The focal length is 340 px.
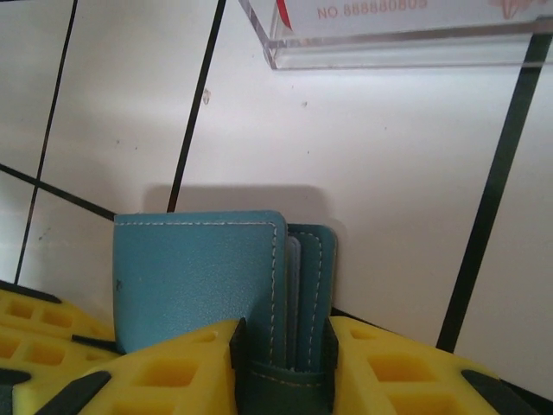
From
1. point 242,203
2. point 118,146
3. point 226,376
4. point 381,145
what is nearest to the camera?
point 226,376

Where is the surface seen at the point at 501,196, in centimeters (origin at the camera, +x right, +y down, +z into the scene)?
(5.3, -0.3, 7.9)

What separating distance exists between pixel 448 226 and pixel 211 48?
10.1 centimetres

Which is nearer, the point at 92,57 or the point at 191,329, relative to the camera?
the point at 191,329

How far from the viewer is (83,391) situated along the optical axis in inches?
2.28

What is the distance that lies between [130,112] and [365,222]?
0.364ft

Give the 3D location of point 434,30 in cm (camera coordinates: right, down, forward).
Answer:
(3.8, -4.3, 8.1)

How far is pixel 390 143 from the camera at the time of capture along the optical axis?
92mm

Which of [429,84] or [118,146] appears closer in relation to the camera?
[429,84]

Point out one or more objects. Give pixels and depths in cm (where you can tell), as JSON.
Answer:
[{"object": "bench", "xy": [389, 172], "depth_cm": 9.2}, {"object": "credit cards", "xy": [380, 12], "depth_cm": 8.2}, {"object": "clear tray", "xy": [397, 48]}]

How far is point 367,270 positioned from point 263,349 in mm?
35

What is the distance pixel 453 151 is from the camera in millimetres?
85

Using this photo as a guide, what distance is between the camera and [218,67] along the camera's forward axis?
0.405ft

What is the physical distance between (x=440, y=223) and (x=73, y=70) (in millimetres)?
182

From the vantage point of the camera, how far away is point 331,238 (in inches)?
3.70

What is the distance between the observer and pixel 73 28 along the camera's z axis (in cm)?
17.2

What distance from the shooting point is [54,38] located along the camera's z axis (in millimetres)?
181

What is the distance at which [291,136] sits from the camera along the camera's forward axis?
0.351ft
